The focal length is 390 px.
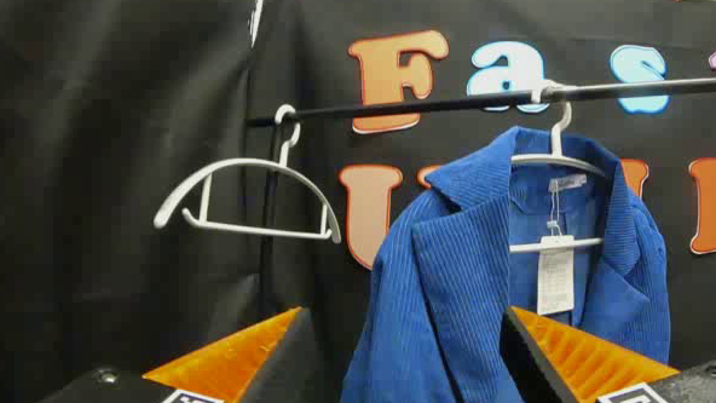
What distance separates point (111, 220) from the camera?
0.559 meters

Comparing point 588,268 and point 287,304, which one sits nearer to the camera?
point 588,268

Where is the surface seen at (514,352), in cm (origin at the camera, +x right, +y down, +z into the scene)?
(5.6, 6.8, 12.9)

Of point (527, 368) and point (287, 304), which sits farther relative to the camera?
point (287, 304)

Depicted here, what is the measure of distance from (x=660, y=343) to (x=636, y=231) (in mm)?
154

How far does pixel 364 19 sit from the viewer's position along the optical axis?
1011 millimetres

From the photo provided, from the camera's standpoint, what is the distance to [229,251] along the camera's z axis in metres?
0.904

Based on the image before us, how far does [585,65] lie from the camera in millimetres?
842

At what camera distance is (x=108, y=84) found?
514mm

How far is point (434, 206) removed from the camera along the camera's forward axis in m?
0.283

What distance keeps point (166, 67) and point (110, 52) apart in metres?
0.181

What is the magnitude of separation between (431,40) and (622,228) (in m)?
0.833

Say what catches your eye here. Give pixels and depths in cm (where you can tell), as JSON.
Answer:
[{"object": "blue corduroy jacket", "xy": [472, 322], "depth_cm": 25.1}, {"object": "white hanger", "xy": [556, 159]}]

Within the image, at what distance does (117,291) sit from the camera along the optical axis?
1.847 ft

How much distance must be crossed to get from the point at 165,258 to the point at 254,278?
0.273m

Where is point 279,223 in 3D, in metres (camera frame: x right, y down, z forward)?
(-0.201, 0.068, 0.983)

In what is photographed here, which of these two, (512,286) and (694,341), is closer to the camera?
(512,286)

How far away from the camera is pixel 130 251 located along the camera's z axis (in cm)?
60.4
